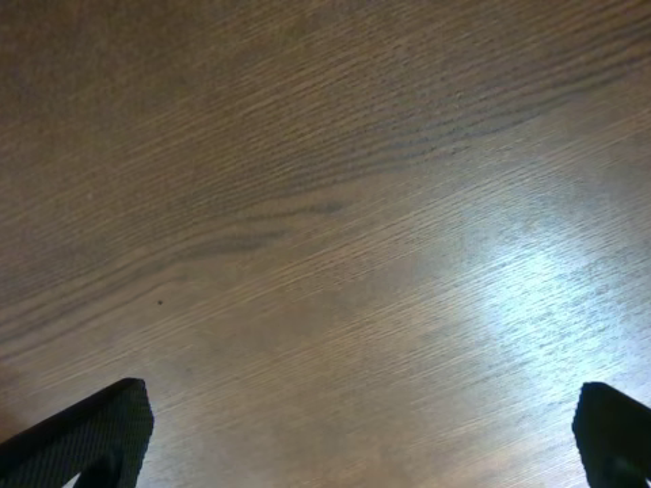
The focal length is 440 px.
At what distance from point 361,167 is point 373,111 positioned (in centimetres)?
3.0

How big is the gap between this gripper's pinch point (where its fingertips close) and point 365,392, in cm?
20.6

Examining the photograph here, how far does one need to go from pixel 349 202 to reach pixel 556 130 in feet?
0.40

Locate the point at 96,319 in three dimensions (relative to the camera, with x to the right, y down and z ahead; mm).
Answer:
(-132, 44, 266)

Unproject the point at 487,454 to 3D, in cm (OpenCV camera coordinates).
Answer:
(11.9, 15.5, 31.3)

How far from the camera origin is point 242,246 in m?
0.25

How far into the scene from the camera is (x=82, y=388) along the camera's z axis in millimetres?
282

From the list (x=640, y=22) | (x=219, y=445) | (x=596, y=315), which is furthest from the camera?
(x=219, y=445)

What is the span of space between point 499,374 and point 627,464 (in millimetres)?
229

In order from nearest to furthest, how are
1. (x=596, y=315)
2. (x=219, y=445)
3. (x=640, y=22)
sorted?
(x=640, y=22) < (x=596, y=315) < (x=219, y=445)

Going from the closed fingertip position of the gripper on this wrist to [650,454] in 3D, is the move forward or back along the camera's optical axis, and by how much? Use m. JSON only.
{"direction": "back", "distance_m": 0.028}

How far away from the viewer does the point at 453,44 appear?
0.705 ft

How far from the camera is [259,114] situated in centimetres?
22.6

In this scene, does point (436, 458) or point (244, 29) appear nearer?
point (244, 29)

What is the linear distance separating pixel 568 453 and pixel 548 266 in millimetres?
161

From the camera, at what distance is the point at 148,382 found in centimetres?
28.2

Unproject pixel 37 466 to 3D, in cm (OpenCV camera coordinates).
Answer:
(-4.2, 3.3, 6.8)

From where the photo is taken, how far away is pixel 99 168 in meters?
0.23

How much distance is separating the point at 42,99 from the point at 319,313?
17.9 cm

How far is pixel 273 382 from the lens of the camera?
285 mm

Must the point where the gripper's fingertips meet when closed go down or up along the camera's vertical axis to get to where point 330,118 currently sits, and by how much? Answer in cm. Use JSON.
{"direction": "up", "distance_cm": 9.9}

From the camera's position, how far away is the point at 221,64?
218mm

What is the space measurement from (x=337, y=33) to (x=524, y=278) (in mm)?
177

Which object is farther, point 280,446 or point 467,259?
point 280,446

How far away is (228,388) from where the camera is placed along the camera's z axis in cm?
28.5

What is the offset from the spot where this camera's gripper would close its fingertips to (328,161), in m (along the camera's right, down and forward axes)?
(-0.006, -0.078, 0.140)

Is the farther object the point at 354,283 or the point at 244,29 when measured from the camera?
the point at 354,283
